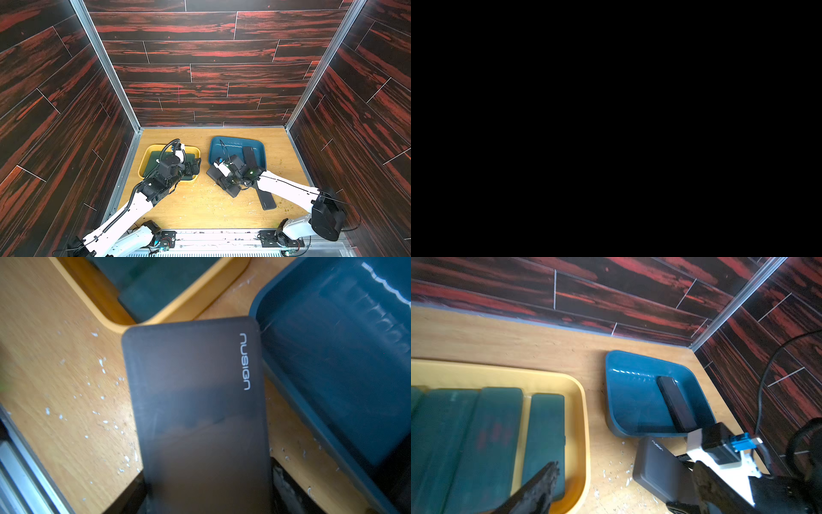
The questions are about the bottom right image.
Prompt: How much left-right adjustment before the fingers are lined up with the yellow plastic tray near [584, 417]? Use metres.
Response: Left: 0.074 metres

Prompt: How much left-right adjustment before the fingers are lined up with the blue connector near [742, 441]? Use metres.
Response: Right: 0.123 metres

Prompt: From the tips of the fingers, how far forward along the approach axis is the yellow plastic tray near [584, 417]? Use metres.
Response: 0.173 metres

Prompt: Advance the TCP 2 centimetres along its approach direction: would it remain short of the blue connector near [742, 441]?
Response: Yes

